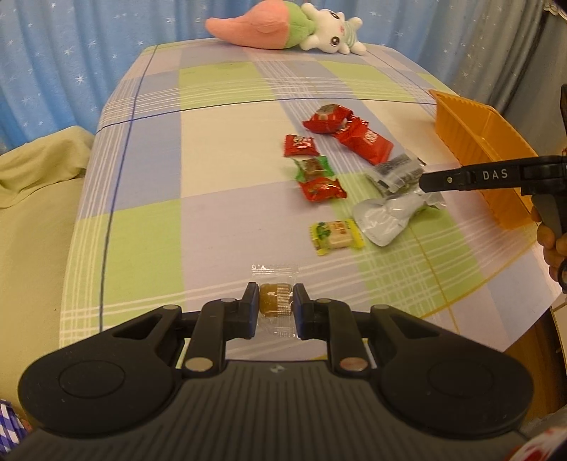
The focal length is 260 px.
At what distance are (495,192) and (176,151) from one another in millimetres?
416

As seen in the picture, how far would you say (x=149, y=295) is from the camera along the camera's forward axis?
192mm

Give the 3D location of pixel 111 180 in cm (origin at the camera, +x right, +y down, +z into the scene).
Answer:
(-19.0, -5.1, 26.0)

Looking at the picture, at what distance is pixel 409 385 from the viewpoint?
1.89 inches

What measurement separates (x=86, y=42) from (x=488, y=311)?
3.498 feet

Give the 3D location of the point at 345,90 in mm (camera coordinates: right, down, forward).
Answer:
(123, -241, 422)

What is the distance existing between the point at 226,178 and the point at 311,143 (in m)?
0.104

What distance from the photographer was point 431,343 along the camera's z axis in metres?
0.062

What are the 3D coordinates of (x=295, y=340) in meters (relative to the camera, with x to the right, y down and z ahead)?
(0.014, 0.085, 0.183)

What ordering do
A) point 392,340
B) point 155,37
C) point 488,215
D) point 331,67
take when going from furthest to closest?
point 155,37, point 331,67, point 488,215, point 392,340

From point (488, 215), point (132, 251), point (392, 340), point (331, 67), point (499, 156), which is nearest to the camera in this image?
point (392, 340)

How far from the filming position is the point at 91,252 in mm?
206

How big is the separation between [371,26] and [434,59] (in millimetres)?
360

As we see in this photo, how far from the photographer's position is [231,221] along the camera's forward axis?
0.241 m

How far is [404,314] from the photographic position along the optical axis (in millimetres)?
85

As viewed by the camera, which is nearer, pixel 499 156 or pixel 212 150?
pixel 212 150

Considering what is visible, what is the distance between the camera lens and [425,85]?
51.3 cm

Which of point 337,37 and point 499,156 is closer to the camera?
point 499,156

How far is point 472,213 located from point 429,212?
7.9cm

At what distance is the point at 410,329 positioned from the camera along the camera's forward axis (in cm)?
7.7

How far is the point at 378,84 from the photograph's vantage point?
46.1cm

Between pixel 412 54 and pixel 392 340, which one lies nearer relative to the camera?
pixel 392 340

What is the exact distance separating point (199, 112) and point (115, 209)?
0.187 m
